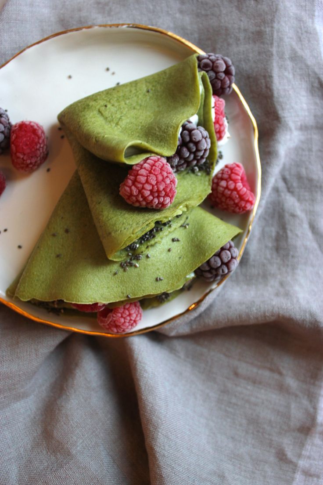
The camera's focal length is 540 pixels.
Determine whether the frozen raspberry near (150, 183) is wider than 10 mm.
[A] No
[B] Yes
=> B
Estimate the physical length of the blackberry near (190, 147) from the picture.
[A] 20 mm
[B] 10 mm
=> A
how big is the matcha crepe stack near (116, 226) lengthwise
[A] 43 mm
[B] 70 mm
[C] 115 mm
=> C
